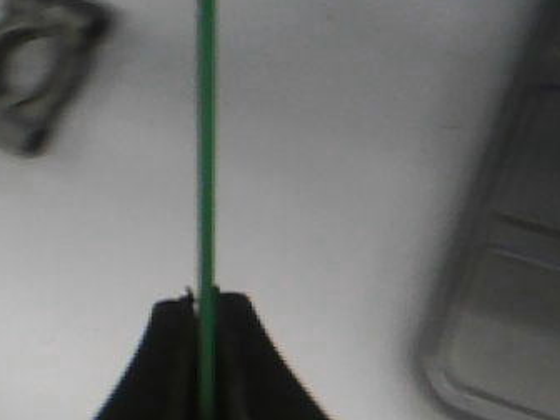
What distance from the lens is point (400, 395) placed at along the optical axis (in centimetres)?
23.3

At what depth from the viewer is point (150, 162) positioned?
0.261 meters

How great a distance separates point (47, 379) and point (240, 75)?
0.376 feet

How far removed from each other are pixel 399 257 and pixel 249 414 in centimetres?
15.7

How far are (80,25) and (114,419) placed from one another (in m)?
0.202

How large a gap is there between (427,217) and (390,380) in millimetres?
46

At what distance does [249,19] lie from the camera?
25.7 centimetres

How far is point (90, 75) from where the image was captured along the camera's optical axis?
27.1 centimetres

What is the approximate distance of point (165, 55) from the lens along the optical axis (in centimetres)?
26.4

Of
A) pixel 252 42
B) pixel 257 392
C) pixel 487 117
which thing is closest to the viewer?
pixel 257 392

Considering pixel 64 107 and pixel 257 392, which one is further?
pixel 64 107

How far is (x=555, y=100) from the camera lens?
0.227m

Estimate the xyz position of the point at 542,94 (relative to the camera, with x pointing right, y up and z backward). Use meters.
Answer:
(0.070, 0.031, -0.228)

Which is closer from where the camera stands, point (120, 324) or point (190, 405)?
point (190, 405)

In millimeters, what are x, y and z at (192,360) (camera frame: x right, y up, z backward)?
(-10, -17, -96)

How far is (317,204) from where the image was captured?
0.803 feet

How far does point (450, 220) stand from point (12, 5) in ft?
0.524

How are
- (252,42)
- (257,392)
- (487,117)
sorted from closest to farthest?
1. (257,392)
2. (487,117)
3. (252,42)

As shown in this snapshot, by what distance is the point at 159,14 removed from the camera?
0.873 feet

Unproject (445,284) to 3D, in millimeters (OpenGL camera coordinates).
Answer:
(44, -19, -229)

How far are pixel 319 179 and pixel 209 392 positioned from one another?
0.499ft

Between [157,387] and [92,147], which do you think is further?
[92,147]

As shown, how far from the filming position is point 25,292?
26.8cm
